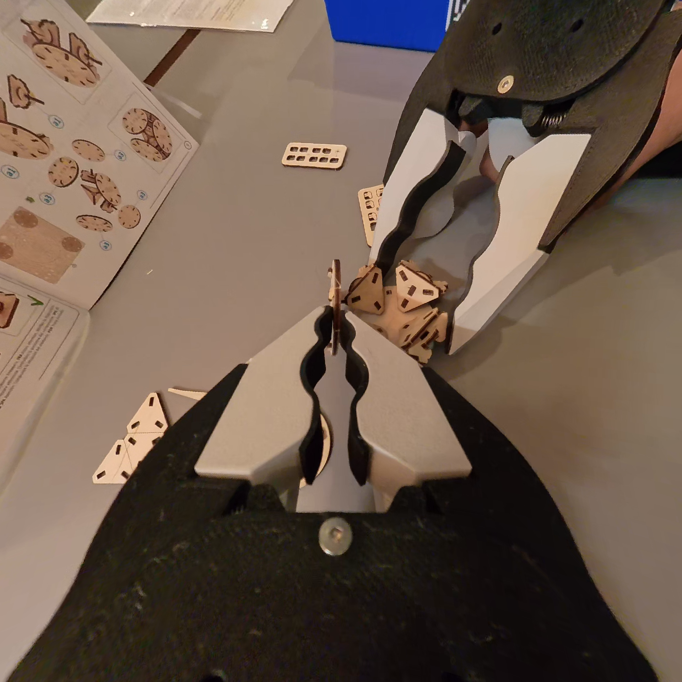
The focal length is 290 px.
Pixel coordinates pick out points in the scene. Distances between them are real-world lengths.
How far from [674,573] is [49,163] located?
16.85 inches

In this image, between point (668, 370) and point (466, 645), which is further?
point (668, 370)

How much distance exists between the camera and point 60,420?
20.3 centimetres

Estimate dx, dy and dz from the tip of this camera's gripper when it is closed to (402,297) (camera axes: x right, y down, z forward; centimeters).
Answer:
(3.8, -1.2, 2.3)

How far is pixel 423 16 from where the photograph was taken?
242 mm

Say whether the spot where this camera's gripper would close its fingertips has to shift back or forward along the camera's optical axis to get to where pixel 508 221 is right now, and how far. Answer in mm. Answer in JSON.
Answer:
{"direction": "back", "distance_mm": 30}

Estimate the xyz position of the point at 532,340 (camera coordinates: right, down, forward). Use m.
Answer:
(0.117, 0.000, 0.174)

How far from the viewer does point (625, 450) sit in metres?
0.150

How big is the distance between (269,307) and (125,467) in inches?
5.45

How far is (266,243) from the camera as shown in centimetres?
22.6

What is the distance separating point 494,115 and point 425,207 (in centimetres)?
5.1

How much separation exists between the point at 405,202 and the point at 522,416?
0.137m

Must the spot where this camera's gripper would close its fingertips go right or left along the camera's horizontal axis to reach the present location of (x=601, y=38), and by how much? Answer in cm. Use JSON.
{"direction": "right", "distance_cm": 8.7}

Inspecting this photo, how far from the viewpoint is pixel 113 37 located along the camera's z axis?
0.353 meters

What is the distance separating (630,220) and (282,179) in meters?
0.253

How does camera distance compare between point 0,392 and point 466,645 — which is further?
point 0,392

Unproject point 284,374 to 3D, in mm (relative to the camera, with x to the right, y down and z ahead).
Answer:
(-18, 11, 92)

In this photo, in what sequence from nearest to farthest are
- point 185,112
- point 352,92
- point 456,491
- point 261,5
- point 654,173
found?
point 456,491 → point 654,173 → point 352,92 → point 185,112 → point 261,5

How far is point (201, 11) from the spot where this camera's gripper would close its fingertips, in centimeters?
45.3

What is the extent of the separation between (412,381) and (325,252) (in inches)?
6.01

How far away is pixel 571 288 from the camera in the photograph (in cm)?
18.0

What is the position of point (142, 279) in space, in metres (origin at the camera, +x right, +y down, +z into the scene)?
(-0.161, -0.050, 0.233)

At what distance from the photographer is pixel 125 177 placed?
0.761 ft

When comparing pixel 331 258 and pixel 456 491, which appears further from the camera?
pixel 331 258

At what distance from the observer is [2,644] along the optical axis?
0.538 ft

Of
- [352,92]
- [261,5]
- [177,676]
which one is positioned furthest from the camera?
[261,5]

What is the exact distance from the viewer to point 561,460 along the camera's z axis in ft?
0.502
